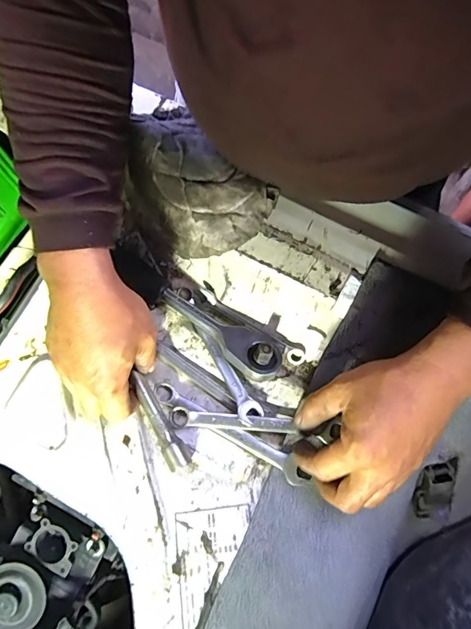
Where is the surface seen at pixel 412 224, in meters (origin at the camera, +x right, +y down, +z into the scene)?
(0.187, -0.095, 0.469)

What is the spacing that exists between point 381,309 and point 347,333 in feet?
0.13

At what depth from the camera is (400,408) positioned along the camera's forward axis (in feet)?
1.12

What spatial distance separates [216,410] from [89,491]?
0.14m

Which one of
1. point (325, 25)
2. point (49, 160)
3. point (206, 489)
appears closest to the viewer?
point (325, 25)

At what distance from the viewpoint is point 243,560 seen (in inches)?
15.69

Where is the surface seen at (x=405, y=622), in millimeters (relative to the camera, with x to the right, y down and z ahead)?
(203, 368, 534)

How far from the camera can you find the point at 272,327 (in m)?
0.45

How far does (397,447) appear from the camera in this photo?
1.119 ft

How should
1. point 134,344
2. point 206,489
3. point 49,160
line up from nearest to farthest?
point 49,160
point 134,344
point 206,489

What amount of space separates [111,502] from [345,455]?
217mm

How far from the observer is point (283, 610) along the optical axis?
38.6 cm

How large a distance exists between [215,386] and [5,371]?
215 mm

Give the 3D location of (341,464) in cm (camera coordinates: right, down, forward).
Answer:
(8.3, 11.8, 35.2)

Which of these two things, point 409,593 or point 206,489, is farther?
point 409,593

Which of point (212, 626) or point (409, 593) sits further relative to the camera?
point (409, 593)

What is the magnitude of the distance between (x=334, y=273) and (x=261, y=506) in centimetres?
23.2

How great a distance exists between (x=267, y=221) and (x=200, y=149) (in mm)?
103

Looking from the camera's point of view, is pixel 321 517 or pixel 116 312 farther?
pixel 321 517

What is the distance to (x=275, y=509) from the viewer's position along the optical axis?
1.356 feet

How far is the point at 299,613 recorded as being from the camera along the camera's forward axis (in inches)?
15.19

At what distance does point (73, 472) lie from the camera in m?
0.42

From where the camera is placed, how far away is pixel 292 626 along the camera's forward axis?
0.38 meters
